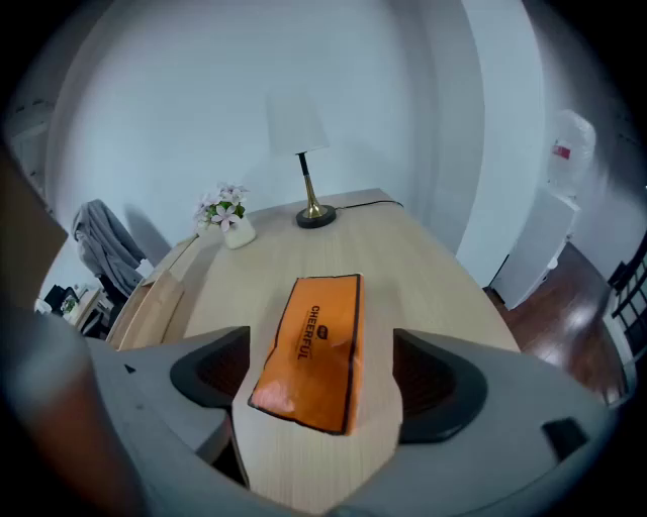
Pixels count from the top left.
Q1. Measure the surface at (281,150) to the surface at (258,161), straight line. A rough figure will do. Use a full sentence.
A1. Measured in 3D, the distance from the surface at (281,150) to the surface at (258,161) is 325mm.

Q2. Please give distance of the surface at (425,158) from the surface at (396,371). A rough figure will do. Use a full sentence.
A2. The distance separating the surface at (425,158) and the surface at (396,371) is roughly 777mm.

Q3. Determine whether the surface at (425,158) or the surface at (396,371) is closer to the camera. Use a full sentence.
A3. From the camera's viewpoint, the closer of the surface at (425,158) and the surface at (396,371) is the surface at (396,371).

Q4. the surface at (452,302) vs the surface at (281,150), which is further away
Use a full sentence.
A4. Seen from the camera, of the surface at (452,302) and the surface at (281,150) the further one is the surface at (281,150).

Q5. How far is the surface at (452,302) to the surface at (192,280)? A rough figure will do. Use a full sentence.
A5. The surface at (452,302) and the surface at (192,280) sit about 571mm from each other.

